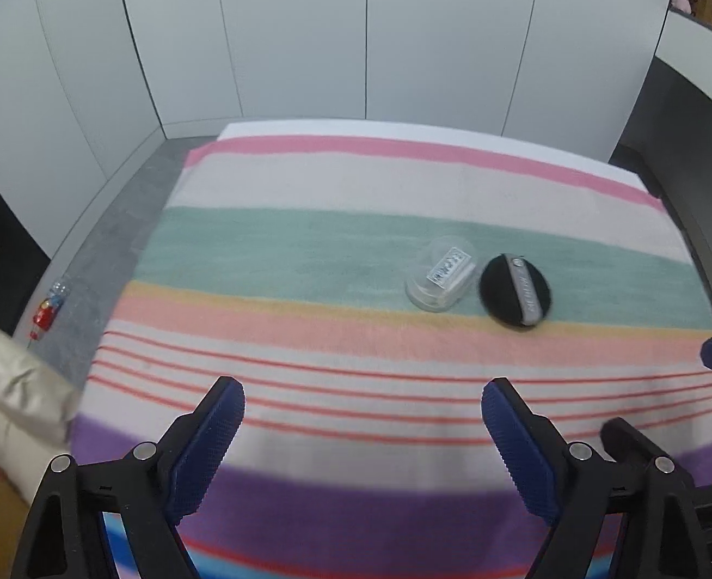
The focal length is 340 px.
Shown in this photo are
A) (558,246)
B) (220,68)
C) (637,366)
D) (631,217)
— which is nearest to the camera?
(637,366)

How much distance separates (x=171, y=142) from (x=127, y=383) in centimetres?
138.4

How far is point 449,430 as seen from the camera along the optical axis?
16.7cm

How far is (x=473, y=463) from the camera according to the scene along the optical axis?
156mm

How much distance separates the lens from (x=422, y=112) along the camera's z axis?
38.58 inches

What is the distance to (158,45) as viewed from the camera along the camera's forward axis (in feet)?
2.72

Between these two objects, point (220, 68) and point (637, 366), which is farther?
point (220, 68)

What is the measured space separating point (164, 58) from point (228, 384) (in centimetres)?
137.0

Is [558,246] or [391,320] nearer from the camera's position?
[391,320]

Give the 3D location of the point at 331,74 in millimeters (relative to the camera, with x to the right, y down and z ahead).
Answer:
(-83, -693, 918)

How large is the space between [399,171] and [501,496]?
266mm

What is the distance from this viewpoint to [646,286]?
21.7 centimetres

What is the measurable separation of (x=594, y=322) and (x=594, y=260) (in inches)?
2.57

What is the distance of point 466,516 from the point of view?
0.14 meters

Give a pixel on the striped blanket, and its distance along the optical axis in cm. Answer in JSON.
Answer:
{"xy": [311, 512], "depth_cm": 14.3}

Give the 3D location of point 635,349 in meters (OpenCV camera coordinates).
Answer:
(0.212, 0.046, 0.185)

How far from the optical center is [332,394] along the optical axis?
0.590ft

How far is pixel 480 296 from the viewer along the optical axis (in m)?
0.21
